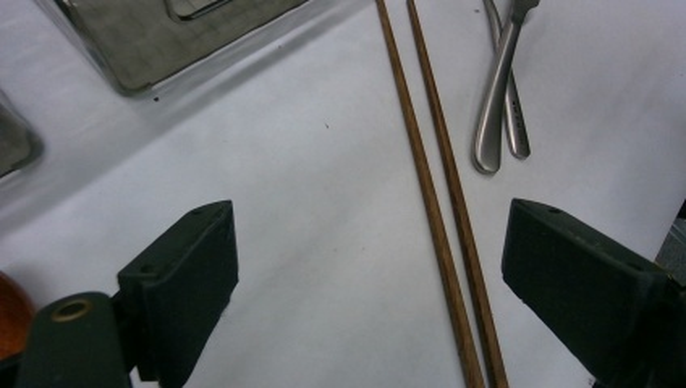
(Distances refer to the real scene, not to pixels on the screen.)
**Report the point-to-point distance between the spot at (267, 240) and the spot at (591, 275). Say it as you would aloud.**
thirteen centimetres

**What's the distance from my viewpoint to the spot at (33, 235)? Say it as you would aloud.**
fourteen centimetres

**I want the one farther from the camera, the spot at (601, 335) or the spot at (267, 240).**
the spot at (267, 240)

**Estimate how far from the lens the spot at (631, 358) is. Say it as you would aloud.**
six centimetres

